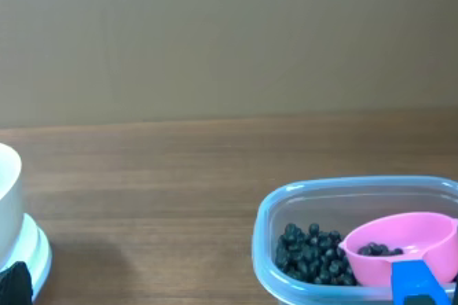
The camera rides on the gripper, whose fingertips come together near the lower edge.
the pink scoop forward separation from the jaw tips along the gripper's pointing direction: 0.190 m.
lateral correction for the pink scoop: 0.122 m right.
the white scale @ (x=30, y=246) distance from fingertips: 0.307 m.
